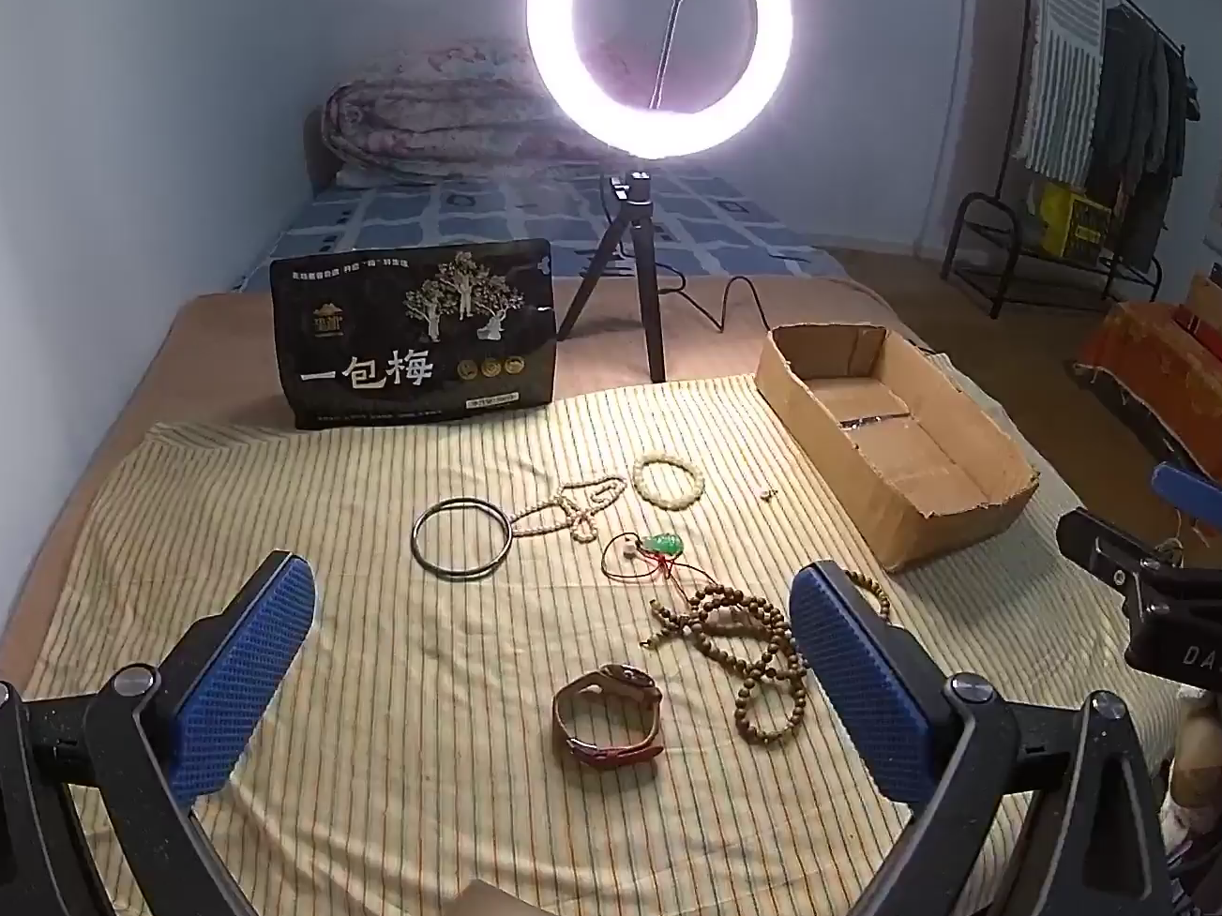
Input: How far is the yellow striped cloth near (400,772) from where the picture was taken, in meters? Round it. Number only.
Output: 0.25
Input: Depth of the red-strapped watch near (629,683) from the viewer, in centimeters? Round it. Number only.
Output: 28
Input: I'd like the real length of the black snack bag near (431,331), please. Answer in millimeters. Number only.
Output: 236
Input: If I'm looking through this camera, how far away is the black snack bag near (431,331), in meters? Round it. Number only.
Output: 0.47
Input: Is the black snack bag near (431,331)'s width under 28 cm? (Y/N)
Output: Y
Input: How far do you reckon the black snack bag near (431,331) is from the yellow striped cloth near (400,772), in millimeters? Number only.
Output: 335
